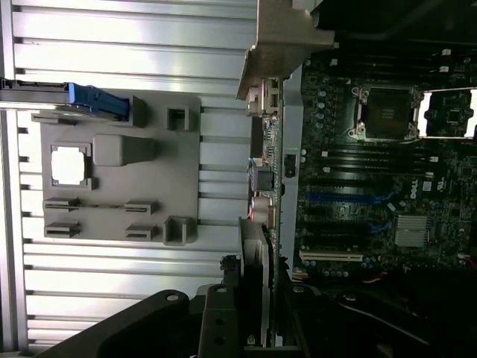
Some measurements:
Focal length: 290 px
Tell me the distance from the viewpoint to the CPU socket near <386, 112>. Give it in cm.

About 39 cm.

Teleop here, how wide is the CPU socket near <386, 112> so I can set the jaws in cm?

About 8 cm.

